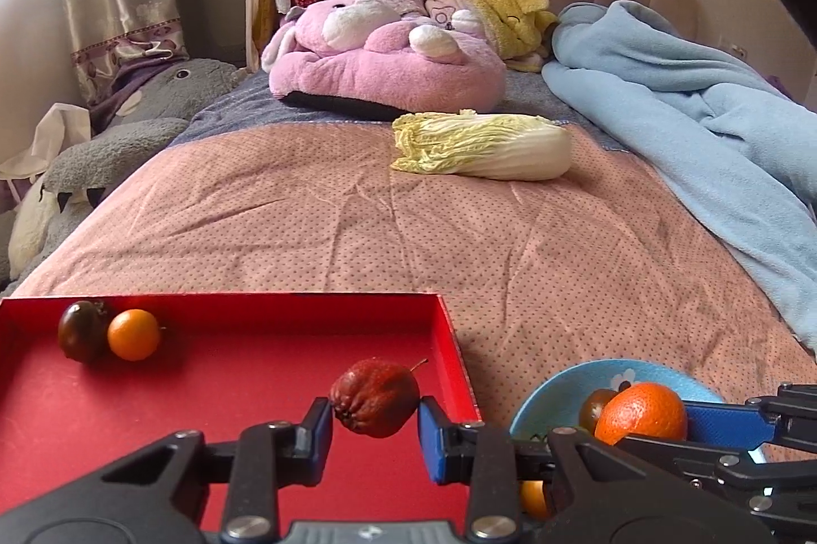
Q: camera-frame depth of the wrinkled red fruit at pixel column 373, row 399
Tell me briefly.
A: Close to 146 millimeters.
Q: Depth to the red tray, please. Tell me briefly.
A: Around 195 millimeters.
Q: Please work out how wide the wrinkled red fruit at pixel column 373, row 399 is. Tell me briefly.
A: Approximately 31 millimeters.
